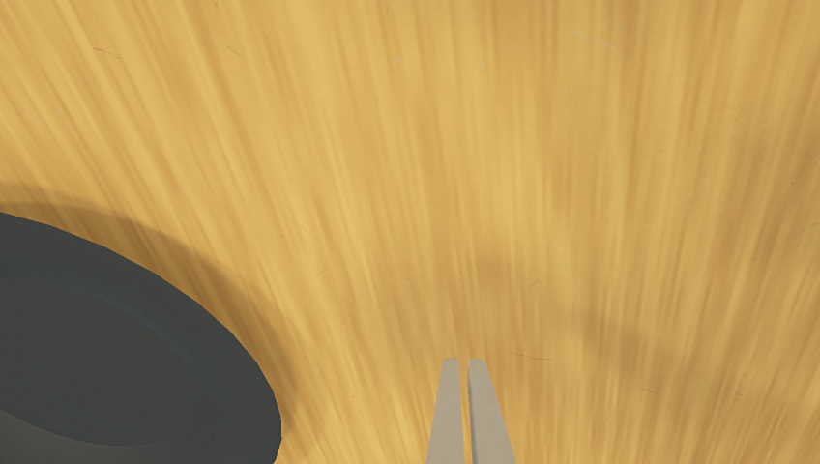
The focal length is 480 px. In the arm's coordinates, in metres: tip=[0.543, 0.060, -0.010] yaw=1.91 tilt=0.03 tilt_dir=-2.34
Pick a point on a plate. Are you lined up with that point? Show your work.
Plate: at (118, 362)
Where the gripper would land: (456, 242)
Offset right in the picture ≈ -0.131 m
Offset up in the picture ≈ -0.060 m
Picture right, in the arm's axes = (cos(yaw), sin(yaw)) = (cos(1.91), sin(1.91)) = (-0.333, 0.943)
Picture up, in the arm's axes = (-sin(yaw), cos(yaw)) = (-0.943, -0.333)
Move = offset right × picture right + offset up × picture up = -0.131 × (-0.333, 0.943) + (-0.060) × (-0.943, -0.333) = (0.100, -0.104) m
Target = tip + move = (0.543, 0.060) + (0.100, -0.104) = (0.643, -0.044) m
Distance to move = √(0.100² + (-0.104)²) = 0.144 m
Lined up (within 0.02 m)? 0.144 ≥ 0.02, so no
